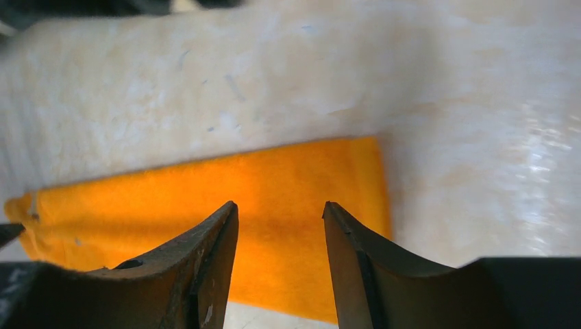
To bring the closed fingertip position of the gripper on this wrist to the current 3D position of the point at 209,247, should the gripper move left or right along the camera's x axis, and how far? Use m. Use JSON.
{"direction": "left", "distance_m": 0.021}

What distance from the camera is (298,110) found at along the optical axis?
19.2 centimetres

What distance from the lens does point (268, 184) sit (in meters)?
0.211

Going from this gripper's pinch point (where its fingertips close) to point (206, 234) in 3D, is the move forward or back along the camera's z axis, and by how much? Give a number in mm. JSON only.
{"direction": "back", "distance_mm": 53}

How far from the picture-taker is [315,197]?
19.7 cm

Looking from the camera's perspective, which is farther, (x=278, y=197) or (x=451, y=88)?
(x=278, y=197)

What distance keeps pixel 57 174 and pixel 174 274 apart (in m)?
0.391

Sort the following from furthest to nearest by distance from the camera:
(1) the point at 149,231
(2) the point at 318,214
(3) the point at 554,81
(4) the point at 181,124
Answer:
(1) the point at 149,231 → (4) the point at 181,124 → (2) the point at 318,214 → (3) the point at 554,81

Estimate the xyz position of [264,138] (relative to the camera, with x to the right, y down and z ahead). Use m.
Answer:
(-0.018, -0.020, 0.208)

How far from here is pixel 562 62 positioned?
129mm

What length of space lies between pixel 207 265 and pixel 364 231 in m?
0.053

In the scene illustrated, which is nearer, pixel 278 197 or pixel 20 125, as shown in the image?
pixel 278 197

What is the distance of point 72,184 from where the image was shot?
0.342 m

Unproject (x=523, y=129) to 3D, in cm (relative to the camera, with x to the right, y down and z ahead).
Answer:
(11.1, -1.8, 13.9)

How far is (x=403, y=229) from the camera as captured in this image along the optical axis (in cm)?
17.5

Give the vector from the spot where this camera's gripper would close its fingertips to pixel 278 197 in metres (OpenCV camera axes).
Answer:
(-0.005, 0.001, 0.060)

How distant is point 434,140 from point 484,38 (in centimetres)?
5.3

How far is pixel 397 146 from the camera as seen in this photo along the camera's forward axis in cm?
16.8

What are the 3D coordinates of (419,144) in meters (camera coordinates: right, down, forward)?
(0.071, -0.012, 0.162)

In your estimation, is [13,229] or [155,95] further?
[13,229]

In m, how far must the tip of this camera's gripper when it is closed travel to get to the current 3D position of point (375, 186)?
0.062

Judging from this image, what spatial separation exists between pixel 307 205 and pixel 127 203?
7.74 inches

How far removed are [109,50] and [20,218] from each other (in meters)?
0.319

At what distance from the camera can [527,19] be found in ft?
0.431

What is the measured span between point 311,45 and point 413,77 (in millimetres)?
63

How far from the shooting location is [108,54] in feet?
0.885

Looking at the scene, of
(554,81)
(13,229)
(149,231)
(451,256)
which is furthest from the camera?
(13,229)
